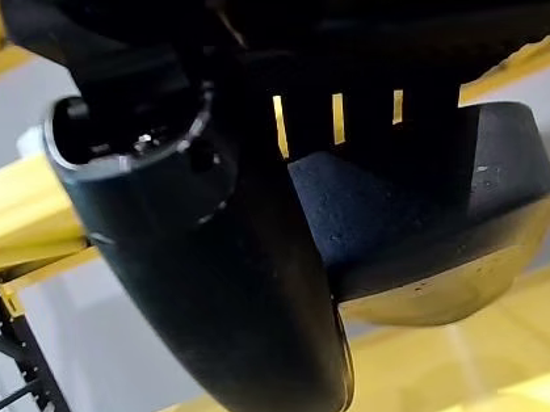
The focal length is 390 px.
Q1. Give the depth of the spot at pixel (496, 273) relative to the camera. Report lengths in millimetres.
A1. 89

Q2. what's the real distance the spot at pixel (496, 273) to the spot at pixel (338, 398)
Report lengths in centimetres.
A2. 4.8

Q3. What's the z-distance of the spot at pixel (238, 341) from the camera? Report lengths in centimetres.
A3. 6.8

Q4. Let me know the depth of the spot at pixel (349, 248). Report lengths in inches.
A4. 3.1

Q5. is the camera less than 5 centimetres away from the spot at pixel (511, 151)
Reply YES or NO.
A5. NO

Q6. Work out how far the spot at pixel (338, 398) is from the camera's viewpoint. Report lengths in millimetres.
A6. 77

